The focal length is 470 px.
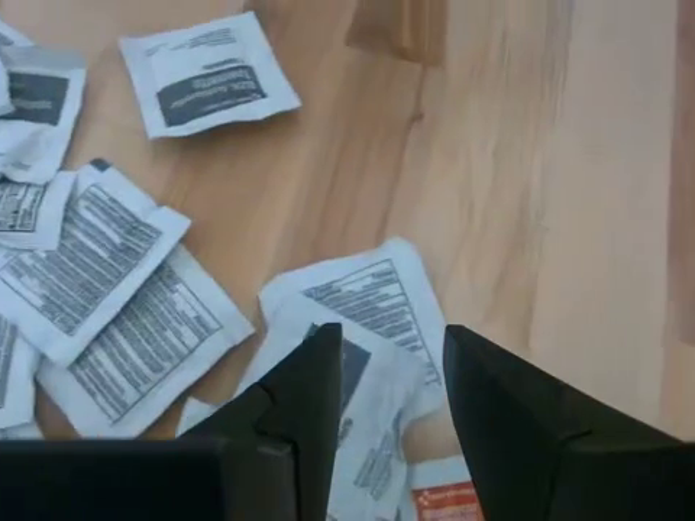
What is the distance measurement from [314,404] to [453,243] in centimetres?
10.2

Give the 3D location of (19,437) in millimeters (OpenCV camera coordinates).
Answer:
(-92, 50, 130)

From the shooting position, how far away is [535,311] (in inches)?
6.03

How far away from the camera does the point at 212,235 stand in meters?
0.155

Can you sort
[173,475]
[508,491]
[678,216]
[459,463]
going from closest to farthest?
[173,475] < [508,491] < [459,463] < [678,216]

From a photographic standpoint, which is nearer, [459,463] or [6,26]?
[459,463]

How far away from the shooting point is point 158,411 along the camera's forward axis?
13.4cm

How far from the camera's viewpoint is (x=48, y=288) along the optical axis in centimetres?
14.2

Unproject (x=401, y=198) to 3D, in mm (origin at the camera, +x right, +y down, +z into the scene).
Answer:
(19, -21, 163)

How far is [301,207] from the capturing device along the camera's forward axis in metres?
0.160

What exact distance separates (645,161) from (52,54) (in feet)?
0.731

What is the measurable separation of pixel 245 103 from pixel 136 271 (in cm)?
6.9

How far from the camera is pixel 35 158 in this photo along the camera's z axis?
0.511 ft

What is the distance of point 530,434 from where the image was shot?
0.065 metres

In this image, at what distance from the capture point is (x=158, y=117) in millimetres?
164

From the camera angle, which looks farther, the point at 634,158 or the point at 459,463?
the point at 634,158

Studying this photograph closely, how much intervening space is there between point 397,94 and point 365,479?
13.3 centimetres

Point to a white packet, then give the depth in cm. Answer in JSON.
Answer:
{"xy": [371, 326], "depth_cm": 14.7}
